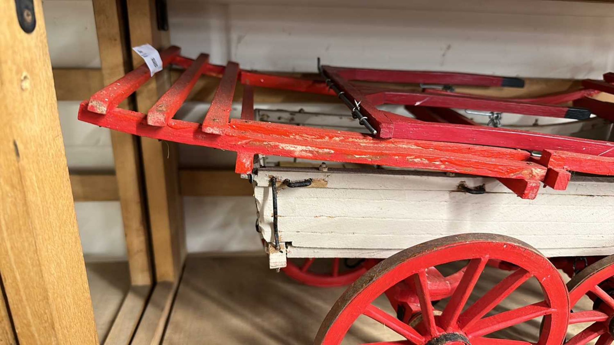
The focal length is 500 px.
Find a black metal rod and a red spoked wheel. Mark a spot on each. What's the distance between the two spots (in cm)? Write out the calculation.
Black metal rod: pixel (347, 102), depth ≈ 34.0 cm
Red spoked wheel: pixel (454, 313), depth ≈ 32.7 cm
Gap in the image plane ≈ 15.5 cm
Depth gap = 34.0 - 32.7 = 1.3 cm
Straight-line distance = √(gap in the image plane² + depth gap²) = √(15.5² + 1.3²) = 15.6 cm
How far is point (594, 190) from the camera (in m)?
0.334
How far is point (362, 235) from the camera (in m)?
0.335
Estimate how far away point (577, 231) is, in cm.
34.7
